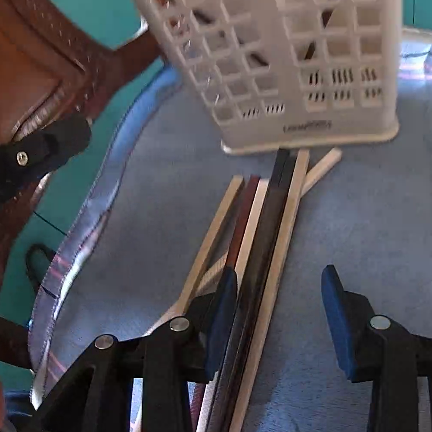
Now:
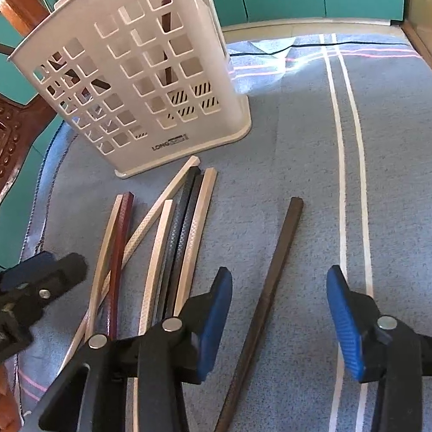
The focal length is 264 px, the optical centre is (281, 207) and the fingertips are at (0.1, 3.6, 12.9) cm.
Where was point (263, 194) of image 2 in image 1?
[422, 208]
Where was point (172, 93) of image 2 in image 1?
[337, 69]
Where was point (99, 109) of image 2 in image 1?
[233, 65]
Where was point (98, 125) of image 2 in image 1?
[223, 84]
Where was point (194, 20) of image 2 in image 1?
out of view
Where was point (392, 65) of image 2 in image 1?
out of view
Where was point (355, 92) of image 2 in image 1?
out of view
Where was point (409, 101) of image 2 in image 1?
out of view
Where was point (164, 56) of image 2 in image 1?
[342, 22]
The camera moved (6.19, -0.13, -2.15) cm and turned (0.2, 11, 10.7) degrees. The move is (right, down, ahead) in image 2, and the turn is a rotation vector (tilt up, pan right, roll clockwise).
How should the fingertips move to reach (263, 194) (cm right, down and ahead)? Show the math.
In image 1: (422, 208)
Lens distortion: too large to triangulate
Estimated depth ≈ 16.5 cm
Right of the camera = (x - centre x) · depth / focal length = (263 - 281) · 16.5 / 264 = -1.1 cm
Down from the camera = (y - centre y) · depth / focal length = (194 - 207) · 16.5 / 264 = -0.8 cm
From the fingertips = (right, down, depth) - fingertips = (-1.1, -0.8, 16.5) - (0.1, 3.6, 12.9) = (-1.2, -4.4, 3.6) cm
Between the fingers? no
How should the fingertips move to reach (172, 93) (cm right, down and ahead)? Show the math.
In image 1: (337, 69)
Lens distortion: too large to triangulate
Estimated depth ≈ 15.0 cm
Right of the camera ≈ -7.2 cm
Down from the camera ≈ -7.5 cm
From the fingertips = (right, down, depth) - fingertips = (-7.2, -7.5, 15.0) - (0.1, 3.6, 12.9) = (-7.3, -11.1, 2.1) cm
Between the fingers? no
